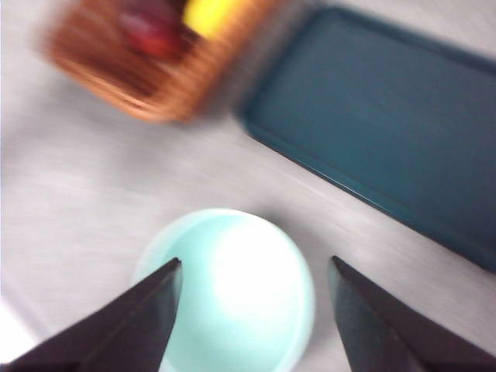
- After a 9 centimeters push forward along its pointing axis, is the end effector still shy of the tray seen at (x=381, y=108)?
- Yes.
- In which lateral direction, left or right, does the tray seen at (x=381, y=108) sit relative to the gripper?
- Right.
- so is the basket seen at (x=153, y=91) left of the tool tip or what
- Yes.
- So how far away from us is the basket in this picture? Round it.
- 37 centimeters.
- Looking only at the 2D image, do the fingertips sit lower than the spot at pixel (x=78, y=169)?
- Yes.
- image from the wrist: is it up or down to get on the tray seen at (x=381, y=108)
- Up.
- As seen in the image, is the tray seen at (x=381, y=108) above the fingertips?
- Yes.
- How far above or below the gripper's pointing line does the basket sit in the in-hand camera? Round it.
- Up 3 centimeters.
